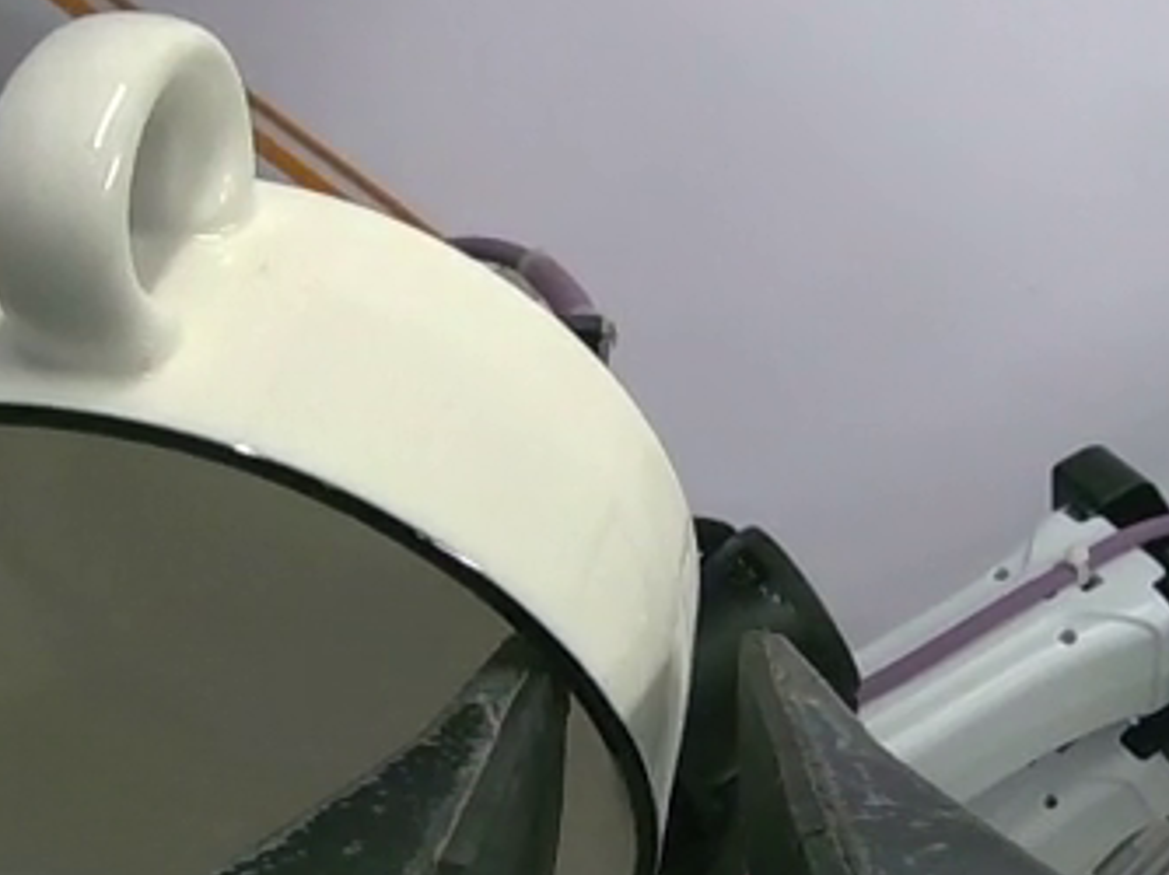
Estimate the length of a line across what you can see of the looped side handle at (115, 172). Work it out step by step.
Physical span ≈ 3.0 cm
Edges: (115, 15), (115, 369)
Span in pixels = 369 - 15 = 354 px
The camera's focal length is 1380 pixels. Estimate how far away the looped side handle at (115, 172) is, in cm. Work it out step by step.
Distance from the camera = focal length × physical span / span in pixels = 1380 × 3.0 / 354 = 11.7 cm
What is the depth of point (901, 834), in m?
0.10
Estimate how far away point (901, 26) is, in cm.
75.2
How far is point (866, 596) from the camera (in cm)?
84.5
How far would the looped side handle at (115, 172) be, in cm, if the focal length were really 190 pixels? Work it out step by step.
Distance from the camera = focal length × physical span / span in pixels = 190 × 3.0 / 354 = 1.6 cm
